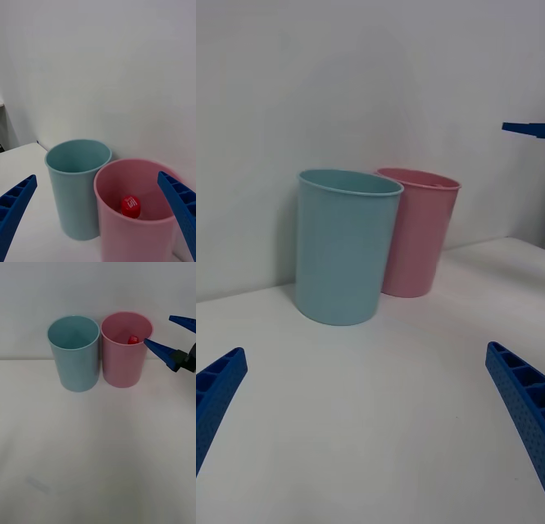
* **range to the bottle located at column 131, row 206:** 352 mm
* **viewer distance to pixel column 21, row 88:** 921 mm
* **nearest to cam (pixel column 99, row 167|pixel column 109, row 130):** Pixel column 99, row 167
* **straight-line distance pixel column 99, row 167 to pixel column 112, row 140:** 125 mm
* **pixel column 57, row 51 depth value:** 523 mm
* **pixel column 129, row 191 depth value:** 398 mm
